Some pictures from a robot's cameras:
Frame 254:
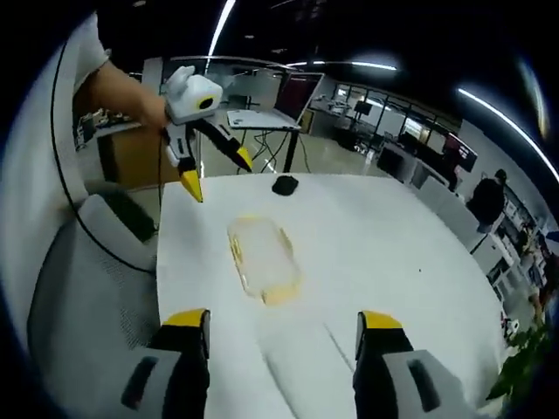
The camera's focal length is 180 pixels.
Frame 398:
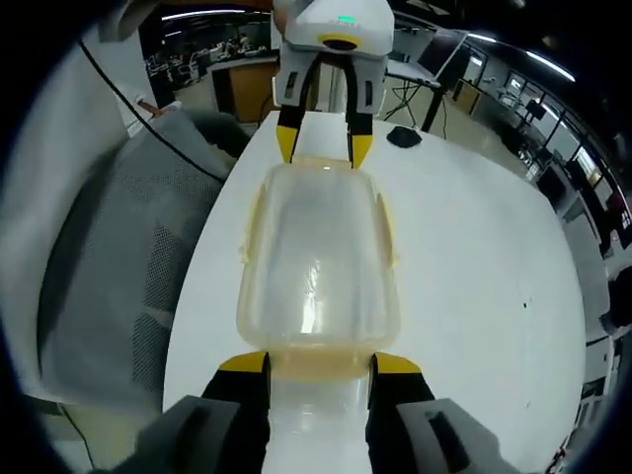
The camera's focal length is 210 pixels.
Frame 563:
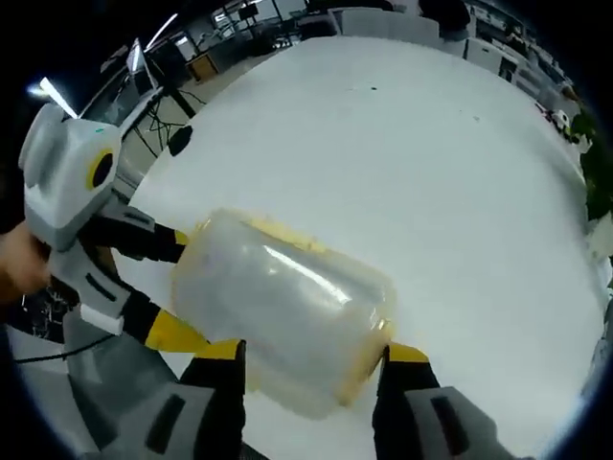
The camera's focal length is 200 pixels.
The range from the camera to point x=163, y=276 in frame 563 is 0.263 m.
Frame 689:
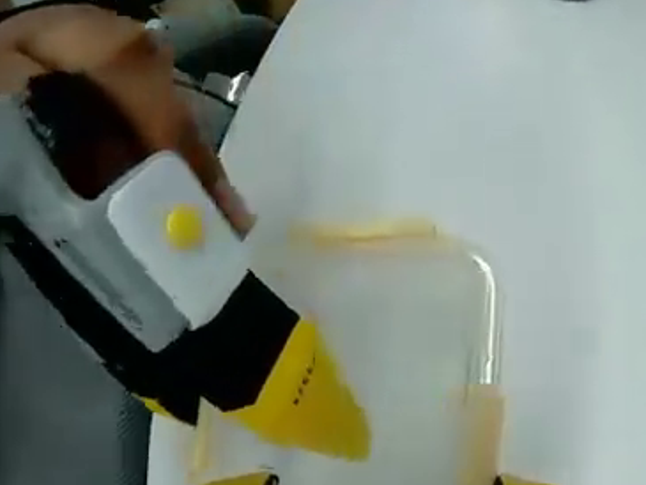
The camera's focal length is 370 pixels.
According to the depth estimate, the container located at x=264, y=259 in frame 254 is 0.339 m from the camera.
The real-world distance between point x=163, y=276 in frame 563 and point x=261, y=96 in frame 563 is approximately 0.432 m.
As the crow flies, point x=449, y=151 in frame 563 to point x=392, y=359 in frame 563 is 0.269 m.
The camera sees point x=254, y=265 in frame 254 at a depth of 0.324 m.
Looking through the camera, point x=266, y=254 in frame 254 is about 0.350 m away.
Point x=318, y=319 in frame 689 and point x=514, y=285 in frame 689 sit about 0.114 m from each other.
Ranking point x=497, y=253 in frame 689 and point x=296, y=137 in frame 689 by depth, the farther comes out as point x=296, y=137 in frame 689.
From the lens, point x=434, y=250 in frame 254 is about 0.487 m away.
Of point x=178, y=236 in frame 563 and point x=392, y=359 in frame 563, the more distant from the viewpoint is point x=178, y=236 in frame 563.
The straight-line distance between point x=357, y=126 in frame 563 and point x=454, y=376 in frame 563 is 0.336 m.
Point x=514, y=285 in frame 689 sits 0.178 m from the camera.
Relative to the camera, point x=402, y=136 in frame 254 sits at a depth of 3.553 m.
